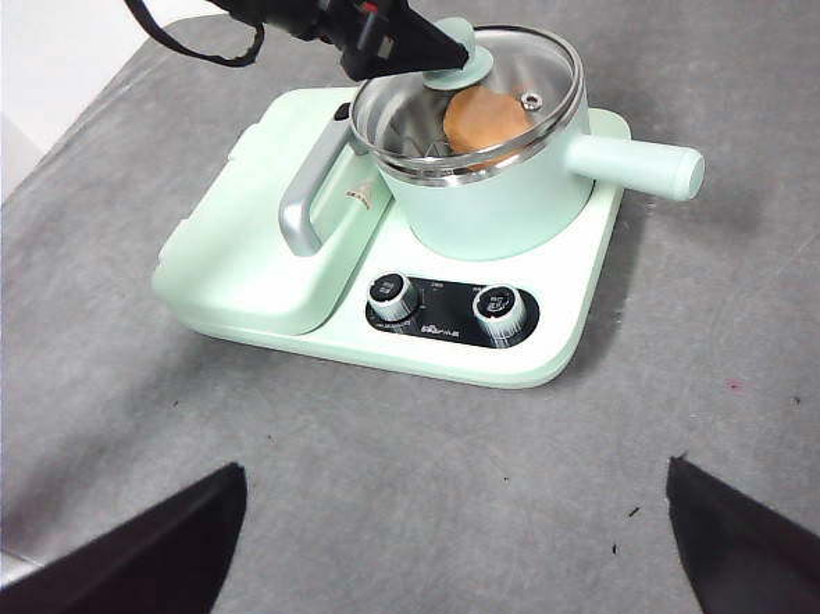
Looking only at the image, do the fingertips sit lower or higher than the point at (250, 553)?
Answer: Higher.
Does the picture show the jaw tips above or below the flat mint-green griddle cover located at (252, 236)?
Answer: Below.
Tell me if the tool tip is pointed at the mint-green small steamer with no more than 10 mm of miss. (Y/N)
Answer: N.
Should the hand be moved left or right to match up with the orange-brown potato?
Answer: Right.
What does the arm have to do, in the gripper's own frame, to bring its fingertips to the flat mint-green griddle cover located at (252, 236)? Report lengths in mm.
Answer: Left by 166 mm, down by 41 mm and forward by 400 mm.
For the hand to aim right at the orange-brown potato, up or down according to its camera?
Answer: Up.
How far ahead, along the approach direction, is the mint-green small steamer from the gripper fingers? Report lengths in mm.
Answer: Approximately 317 mm.
